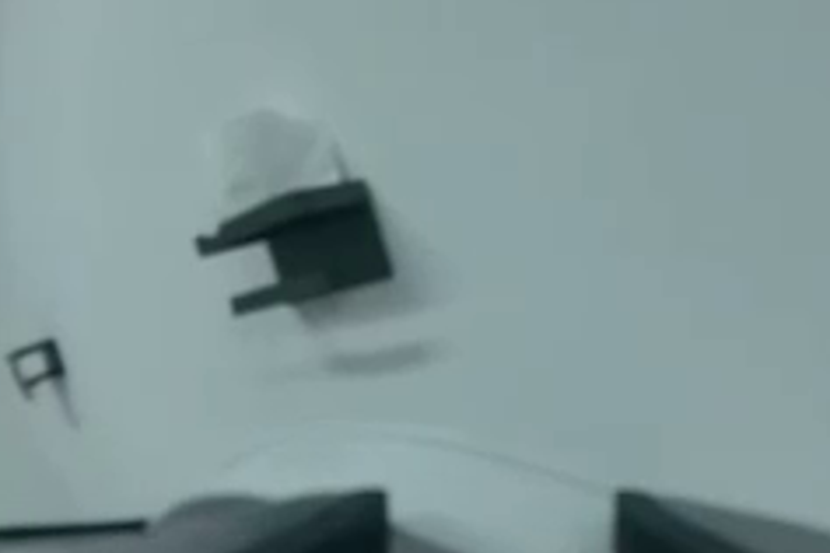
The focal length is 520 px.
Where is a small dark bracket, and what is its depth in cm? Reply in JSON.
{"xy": [323, 232], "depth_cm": 52.2}
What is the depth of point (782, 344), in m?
0.338
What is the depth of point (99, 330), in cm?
91.3
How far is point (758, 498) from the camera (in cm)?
36.1
